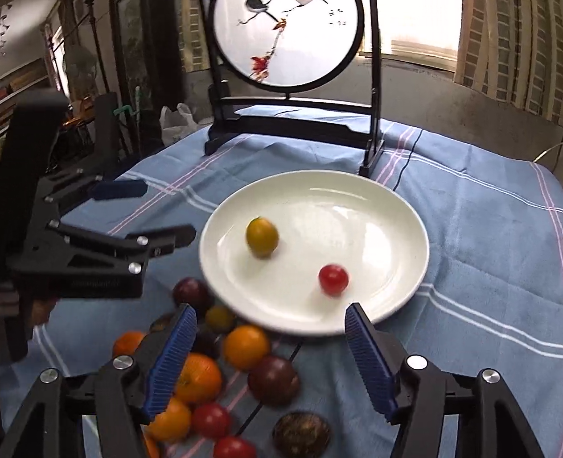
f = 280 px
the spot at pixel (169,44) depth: 124.8 centimeters.
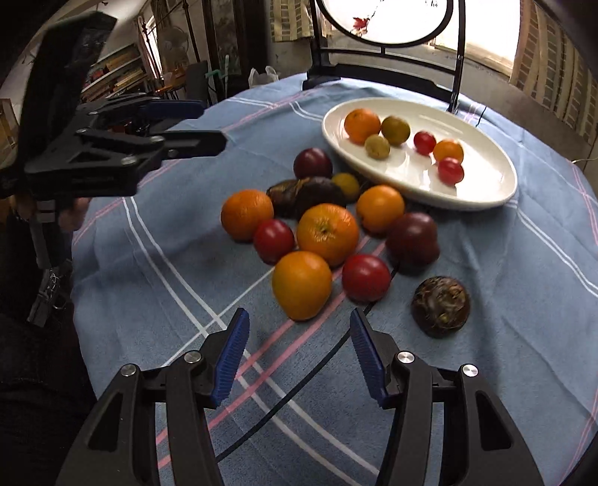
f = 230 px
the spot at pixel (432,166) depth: 22.3 centimeters.
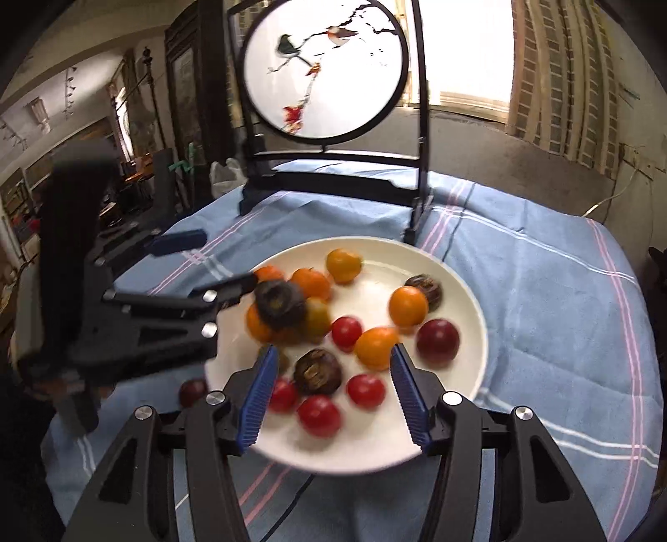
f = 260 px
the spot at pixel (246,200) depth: 48.6 centimeters.
